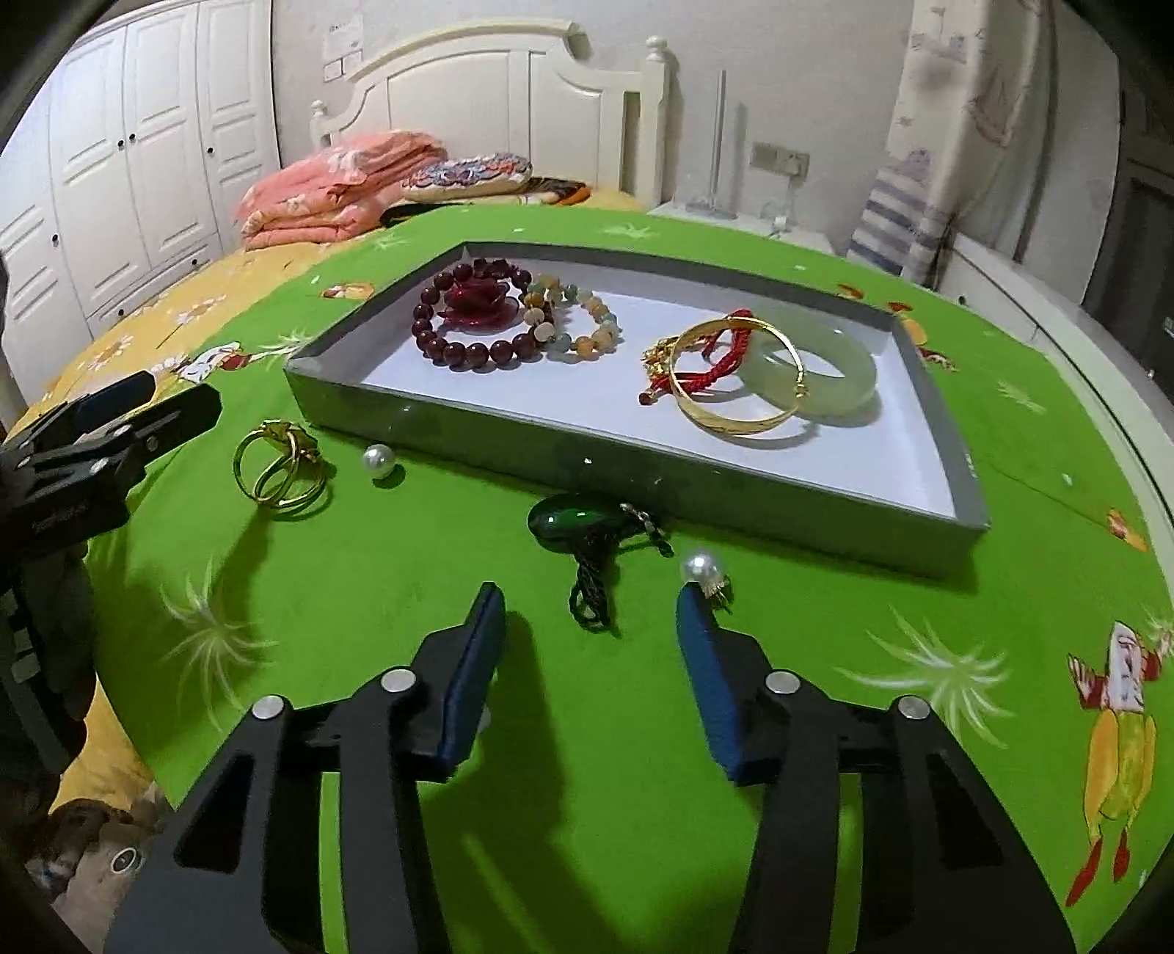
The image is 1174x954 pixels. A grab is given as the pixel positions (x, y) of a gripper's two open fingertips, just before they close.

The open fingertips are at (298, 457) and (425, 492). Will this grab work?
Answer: No

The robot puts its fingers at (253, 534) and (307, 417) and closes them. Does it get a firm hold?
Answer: No

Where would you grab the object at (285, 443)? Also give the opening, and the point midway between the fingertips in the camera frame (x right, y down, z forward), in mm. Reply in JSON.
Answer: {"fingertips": [[244, 465], [321, 481]], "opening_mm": 53, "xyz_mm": [-130, -5, 157]}

